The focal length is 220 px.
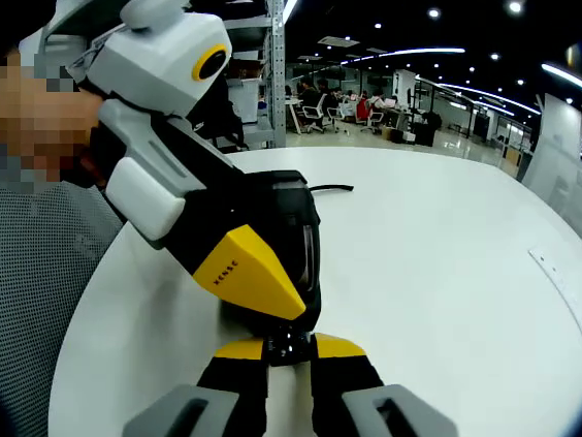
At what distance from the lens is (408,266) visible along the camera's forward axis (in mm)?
176

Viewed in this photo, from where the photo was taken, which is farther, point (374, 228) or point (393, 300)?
point (374, 228)

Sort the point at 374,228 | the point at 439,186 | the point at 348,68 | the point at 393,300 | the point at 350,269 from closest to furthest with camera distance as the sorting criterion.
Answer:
the point at 393,300, the point at 350,269, the point at 374,228, the point at 439,186, the point at 348,68

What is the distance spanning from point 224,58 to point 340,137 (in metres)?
4.038

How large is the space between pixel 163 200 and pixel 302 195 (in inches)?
2.68

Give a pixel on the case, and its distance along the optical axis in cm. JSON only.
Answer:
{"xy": [283, 225], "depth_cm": 10.6}

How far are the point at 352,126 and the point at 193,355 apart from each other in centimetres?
512.6

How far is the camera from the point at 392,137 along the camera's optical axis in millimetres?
3873

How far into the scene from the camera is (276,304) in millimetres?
89

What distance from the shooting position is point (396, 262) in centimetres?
18.0

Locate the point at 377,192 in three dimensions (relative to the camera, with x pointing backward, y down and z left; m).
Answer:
(-0.300, -0.039, -0.125)

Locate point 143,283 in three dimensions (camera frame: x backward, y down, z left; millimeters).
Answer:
(-158, 56, 133)

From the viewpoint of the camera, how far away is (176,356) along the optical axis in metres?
0.107

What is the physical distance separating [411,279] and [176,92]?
8.50 inches

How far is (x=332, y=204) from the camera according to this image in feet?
0.884

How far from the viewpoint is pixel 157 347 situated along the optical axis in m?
0.110

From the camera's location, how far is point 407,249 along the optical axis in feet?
0.640

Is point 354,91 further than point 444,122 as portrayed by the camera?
Yes
